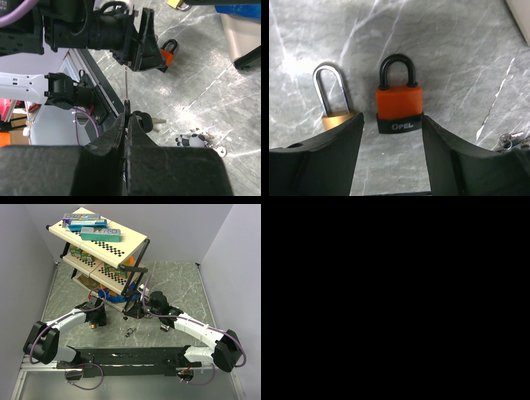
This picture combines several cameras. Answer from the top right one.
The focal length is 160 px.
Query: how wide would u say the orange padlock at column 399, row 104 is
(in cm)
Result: 4.2 centimetres
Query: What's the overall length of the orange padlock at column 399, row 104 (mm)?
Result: 73 millimetres
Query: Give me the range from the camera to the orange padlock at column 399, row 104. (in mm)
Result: 144 millimetres
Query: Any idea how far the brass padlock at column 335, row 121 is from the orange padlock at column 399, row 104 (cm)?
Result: 6.2 centimetres
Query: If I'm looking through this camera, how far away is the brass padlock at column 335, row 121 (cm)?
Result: 14.9 centimetres
